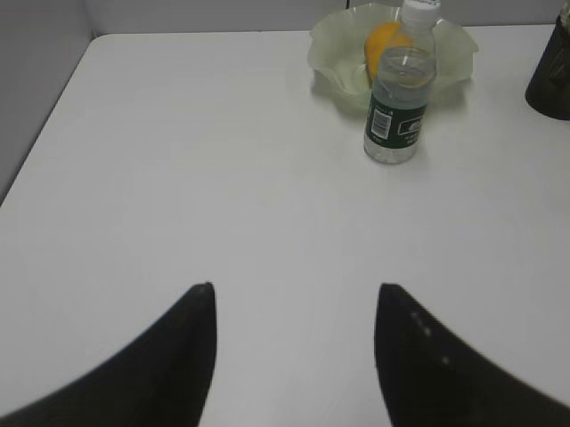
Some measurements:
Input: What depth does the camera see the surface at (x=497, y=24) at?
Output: ~68.5 centimetres
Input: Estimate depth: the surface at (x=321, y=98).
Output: ~57.0 centimetres
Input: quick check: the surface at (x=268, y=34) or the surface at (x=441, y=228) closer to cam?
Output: The surface at (x=441, y=228)
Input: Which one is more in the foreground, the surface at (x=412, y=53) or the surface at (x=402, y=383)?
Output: The surface at (x=402, y=383)
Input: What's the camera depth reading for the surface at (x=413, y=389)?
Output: ~8.9 centimetres
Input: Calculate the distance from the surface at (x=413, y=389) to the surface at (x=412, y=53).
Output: ~36.9 centimetres
